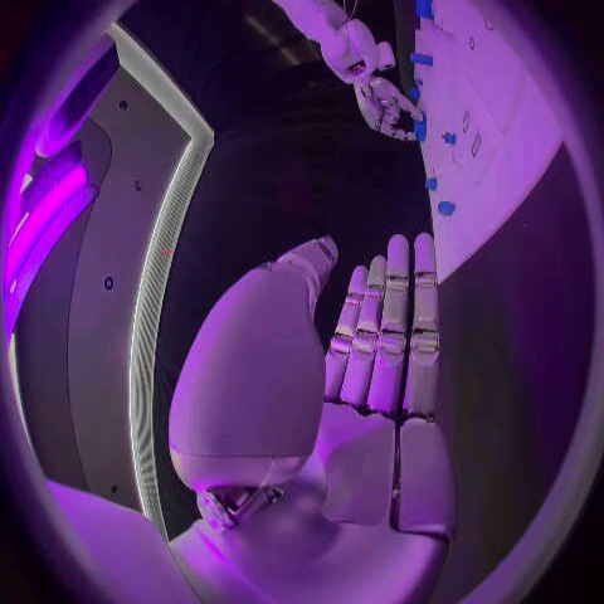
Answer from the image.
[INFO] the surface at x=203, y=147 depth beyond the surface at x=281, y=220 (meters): 0.515
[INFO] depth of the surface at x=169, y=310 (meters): 1.016
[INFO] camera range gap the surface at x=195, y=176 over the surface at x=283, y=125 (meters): 0.330
